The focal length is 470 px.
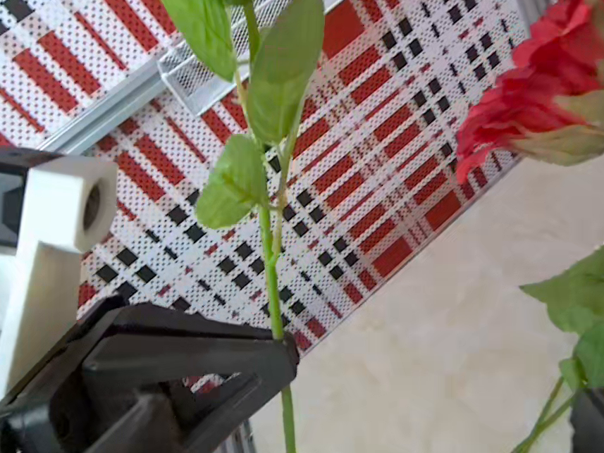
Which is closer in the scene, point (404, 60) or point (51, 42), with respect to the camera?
point (51, 42)

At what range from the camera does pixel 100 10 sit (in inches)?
20.81

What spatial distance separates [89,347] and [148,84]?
398 millimetres

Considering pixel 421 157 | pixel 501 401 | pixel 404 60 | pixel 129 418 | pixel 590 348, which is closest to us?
pixel 129 418

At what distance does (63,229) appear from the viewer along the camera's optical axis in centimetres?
19.6

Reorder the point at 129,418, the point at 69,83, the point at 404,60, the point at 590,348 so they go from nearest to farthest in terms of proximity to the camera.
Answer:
1. the point at 129,418
2. the point at 590,348
3. the point at 69,83
4. the point at 404,60

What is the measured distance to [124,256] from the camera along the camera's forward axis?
2.161ft

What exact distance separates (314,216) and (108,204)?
1.677 ft

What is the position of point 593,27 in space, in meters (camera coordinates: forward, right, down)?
(0.110, 0.077, -0.049)

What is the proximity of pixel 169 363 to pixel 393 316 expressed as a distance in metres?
0.515

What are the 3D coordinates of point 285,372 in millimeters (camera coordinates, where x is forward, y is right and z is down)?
(221, -5, 58)

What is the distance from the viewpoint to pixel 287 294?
763 mm

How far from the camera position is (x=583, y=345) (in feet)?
1.509

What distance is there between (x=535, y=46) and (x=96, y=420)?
0.666 ft

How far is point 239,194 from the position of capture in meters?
0.186

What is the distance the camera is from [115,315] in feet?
0.777

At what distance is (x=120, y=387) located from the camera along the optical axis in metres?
0.206

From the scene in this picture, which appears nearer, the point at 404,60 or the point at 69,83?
the point at 69,83

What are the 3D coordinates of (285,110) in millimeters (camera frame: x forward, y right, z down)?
(191, -6, -45)

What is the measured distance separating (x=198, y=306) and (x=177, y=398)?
0.498m

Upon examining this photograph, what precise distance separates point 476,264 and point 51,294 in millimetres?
560

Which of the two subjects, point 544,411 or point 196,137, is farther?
point 196,137

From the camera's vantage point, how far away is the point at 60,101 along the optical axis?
0.558m
